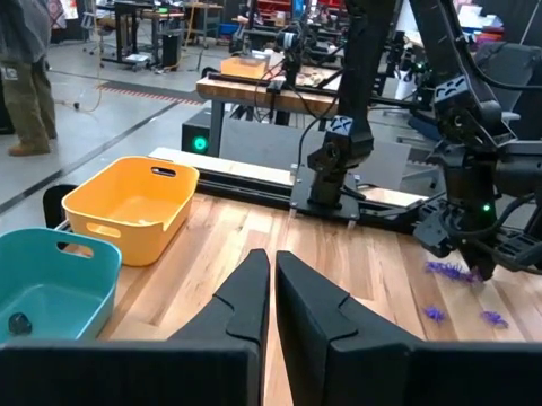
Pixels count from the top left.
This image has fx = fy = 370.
1. pointing at the teal tray at <32, 280>: required horizontal and vertical move
A rough figure will do. Say it as you would aloud.
Left by twenty-seven centimetres, down by eighteen centimetres.
2. Tell me the along-axis distance from the gripper's tips to the teal tray at <32, 280>. A rough figure will do. Say it as you would aloud.
Twenty-nine centimetres.
